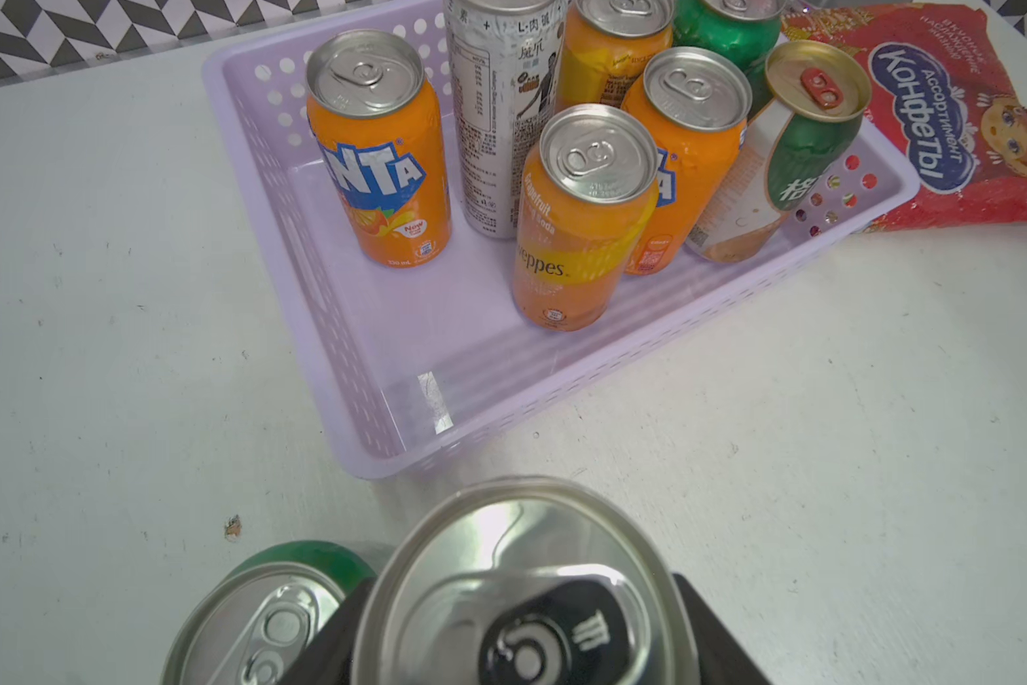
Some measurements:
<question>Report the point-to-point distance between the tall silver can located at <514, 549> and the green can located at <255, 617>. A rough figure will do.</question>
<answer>About 9 centimetres.</answer>
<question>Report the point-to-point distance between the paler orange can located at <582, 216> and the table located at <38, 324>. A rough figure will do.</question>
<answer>About 34 centimetres.</answer>
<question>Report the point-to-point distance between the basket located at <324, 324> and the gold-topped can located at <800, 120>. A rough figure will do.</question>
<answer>About 26 centimetres.</answer>
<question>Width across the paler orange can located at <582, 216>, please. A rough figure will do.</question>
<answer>Close to 6 centimetres.</answer>
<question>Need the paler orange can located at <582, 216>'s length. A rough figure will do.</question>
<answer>Roughly 12 centimetres.</answer>
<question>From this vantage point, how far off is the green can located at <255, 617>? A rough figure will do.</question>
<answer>Looks like 13 centimetres.</answer>
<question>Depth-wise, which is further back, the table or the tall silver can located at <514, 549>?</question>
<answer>The table is further.</answer>
